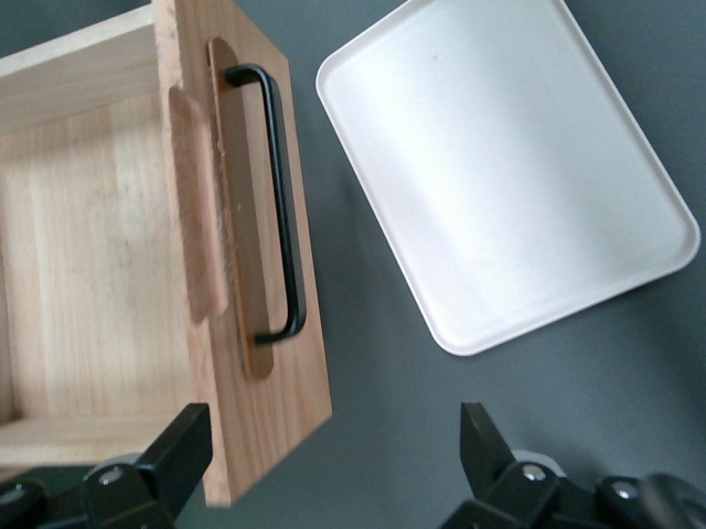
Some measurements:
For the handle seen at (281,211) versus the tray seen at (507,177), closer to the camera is the handle.
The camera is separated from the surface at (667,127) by 40 centimeters.
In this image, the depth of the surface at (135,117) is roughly 35 centimeters.
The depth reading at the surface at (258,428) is 24 centimeters.
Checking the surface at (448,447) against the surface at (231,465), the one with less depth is the surface at (231,465).
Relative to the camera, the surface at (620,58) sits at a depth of 42 centimeters.
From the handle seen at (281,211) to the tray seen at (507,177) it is 30 centimeters.
